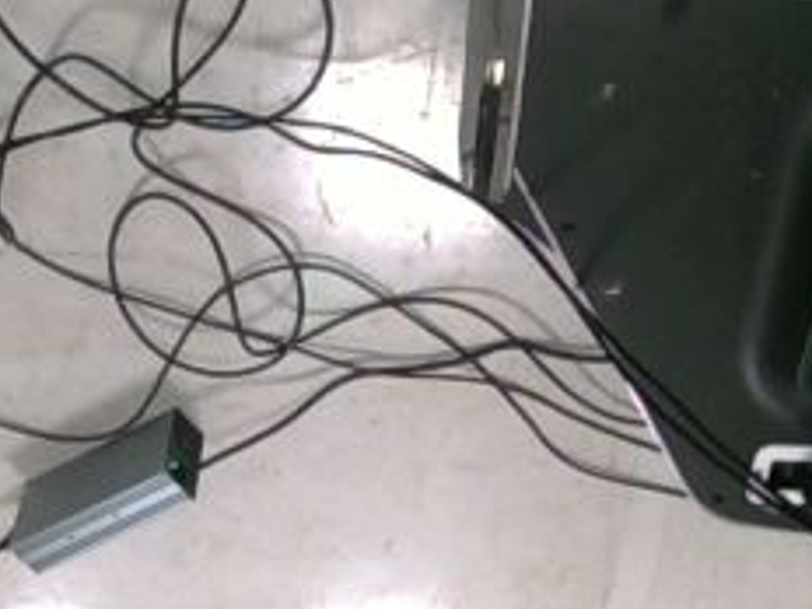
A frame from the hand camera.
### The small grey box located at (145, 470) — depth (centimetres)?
134.4 centimetres

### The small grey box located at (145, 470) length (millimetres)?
217 millimetres

